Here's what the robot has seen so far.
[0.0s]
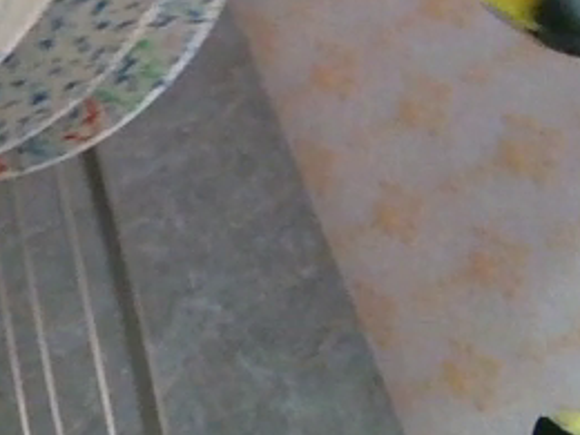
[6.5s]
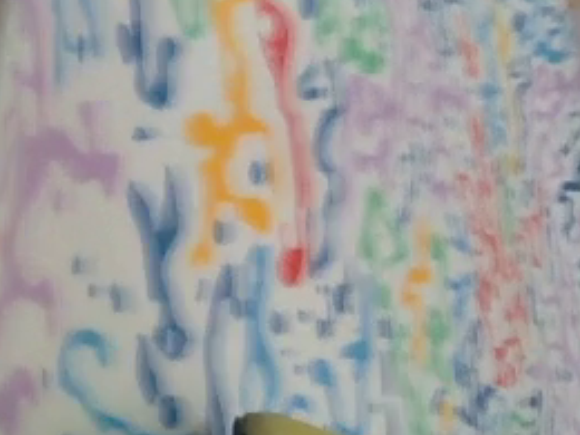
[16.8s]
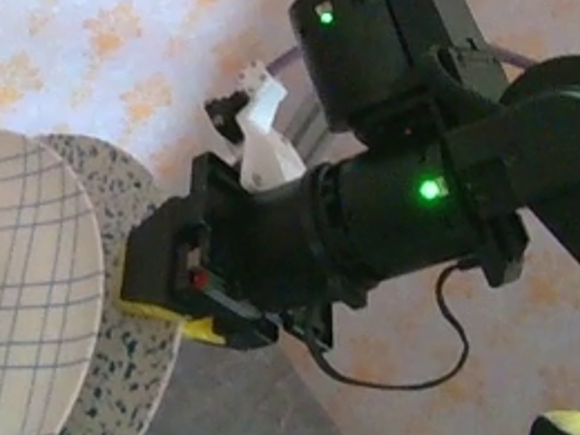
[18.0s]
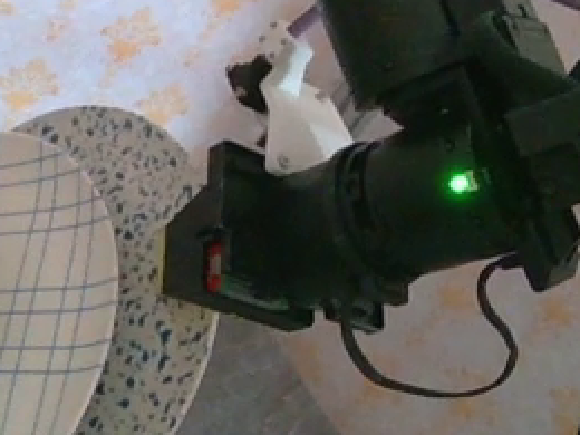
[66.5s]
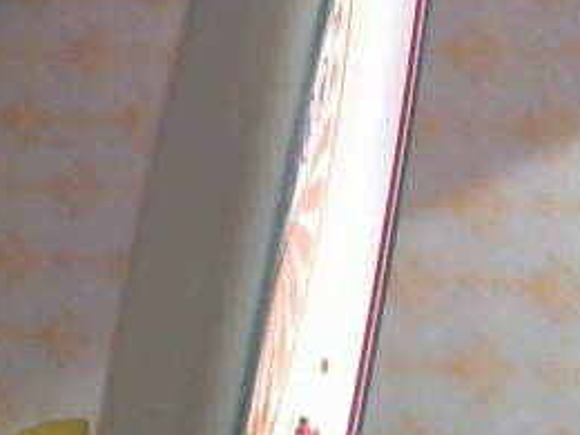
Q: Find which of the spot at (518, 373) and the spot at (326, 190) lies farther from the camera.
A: spot at (518, 373)
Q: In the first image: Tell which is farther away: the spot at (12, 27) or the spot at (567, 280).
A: spot at (567, 280)
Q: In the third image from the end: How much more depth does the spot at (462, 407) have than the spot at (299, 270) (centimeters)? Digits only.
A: 43.6
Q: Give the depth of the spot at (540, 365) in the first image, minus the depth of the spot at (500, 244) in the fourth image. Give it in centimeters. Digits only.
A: 40.3
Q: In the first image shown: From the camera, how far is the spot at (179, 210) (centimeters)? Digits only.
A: 63.3
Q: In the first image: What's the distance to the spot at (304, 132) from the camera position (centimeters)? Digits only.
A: 83.8
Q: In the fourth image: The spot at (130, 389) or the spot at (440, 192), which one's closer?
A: spot at (440, 192)
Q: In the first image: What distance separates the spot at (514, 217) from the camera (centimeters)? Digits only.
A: 73.0
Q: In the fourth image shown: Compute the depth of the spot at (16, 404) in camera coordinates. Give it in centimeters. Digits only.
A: 42.3
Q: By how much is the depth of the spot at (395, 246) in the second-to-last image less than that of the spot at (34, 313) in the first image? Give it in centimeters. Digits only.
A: 15.7
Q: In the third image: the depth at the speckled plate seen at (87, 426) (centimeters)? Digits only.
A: 44.2
